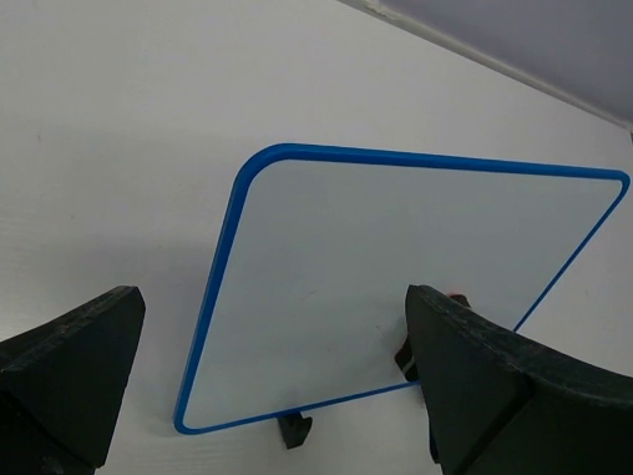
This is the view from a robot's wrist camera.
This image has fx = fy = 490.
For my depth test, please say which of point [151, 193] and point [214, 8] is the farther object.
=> point [214, 8]
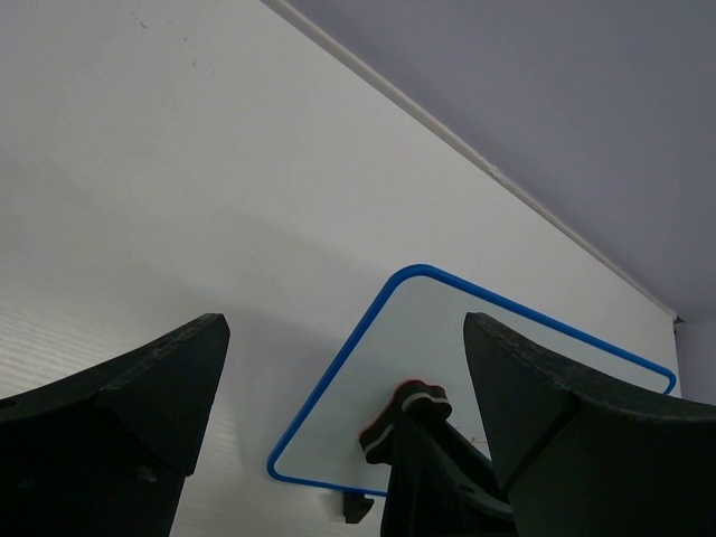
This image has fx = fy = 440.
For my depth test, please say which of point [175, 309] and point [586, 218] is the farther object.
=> point [586, 218]
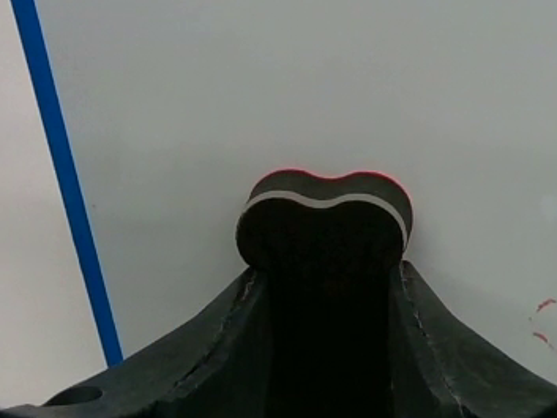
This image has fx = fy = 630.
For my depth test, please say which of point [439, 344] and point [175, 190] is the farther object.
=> point [175, 190]
